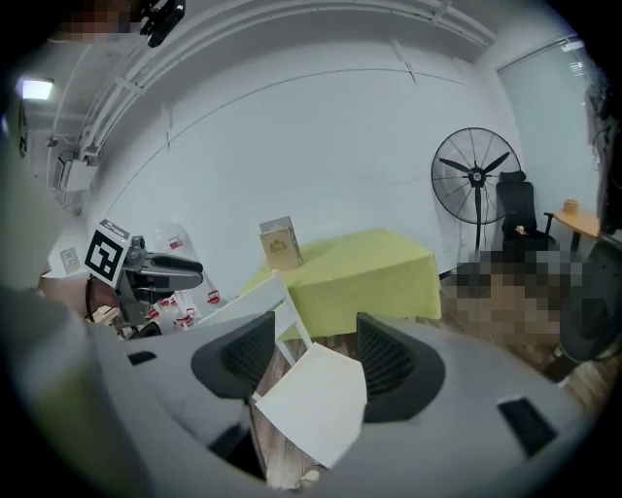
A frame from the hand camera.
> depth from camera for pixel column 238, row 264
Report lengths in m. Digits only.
1.314
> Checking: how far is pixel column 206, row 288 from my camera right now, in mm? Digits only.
1358
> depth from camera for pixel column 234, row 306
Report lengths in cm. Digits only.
42.0
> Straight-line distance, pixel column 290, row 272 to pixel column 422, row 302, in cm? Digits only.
67.9
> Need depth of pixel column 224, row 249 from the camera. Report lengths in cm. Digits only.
127.7
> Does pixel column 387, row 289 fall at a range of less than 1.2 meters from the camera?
yes
